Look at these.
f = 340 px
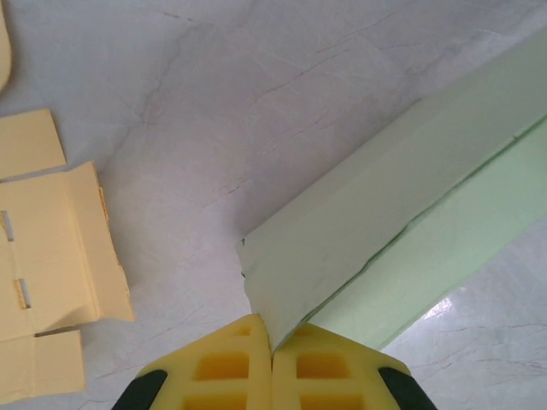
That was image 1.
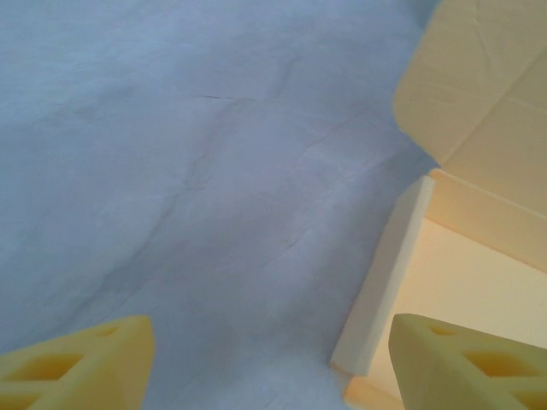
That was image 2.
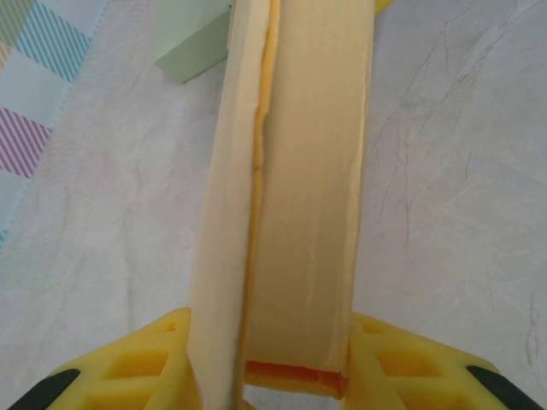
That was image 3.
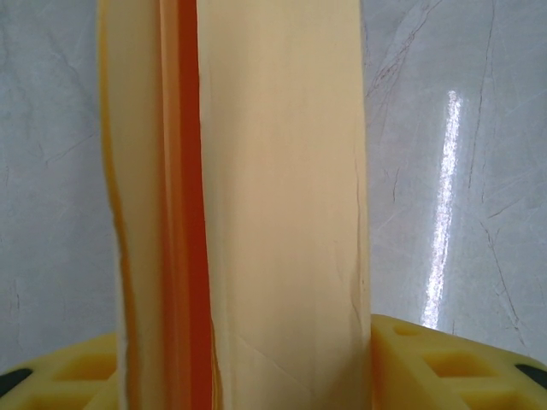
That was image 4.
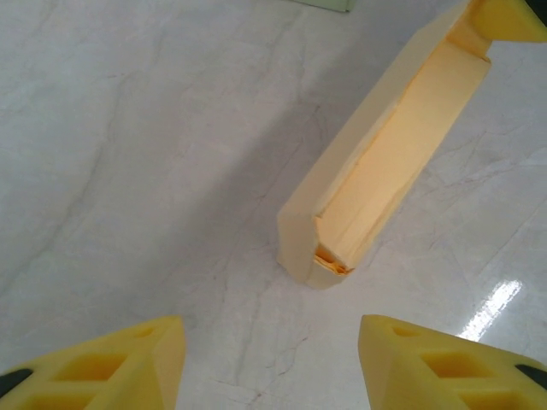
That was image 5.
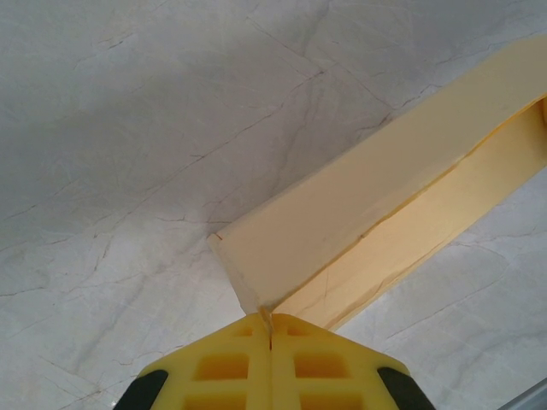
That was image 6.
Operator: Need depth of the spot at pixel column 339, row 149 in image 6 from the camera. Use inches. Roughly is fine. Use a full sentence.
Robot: The spot at pixel column 339, row 149 in image 6 lies at roughly 9 inches from the camera.
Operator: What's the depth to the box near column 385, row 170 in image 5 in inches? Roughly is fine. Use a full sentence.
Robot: The distance between the camera and the box near column 385, row 170 in image 5 comes out to 7 inches.
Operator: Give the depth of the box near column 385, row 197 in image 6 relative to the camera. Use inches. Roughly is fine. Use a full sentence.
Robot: Looking through the camera, the box near column 385, row 197 in image 6 is about 4 inches away.
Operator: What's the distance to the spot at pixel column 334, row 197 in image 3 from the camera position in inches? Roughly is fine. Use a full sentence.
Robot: Along the camera's viewing axis, the spot at pixel column 334, row 197 in image 3 is 3 inches out.
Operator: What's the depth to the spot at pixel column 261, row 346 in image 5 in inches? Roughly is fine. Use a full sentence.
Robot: Looking through the camera, the spot at pixel column 261, row 346 in image 5 is about 10 inches away.
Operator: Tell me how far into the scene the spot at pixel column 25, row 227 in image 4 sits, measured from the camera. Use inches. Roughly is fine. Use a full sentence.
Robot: Along the camera's viewing axis, the spot at pixel column 25, row 227 in image 4 is 7 inches out.
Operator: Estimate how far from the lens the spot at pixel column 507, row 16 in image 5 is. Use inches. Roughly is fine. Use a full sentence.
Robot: Looking through the camera, the spot at pixel column 507, row 16 in image 5 is about 6 inches away.
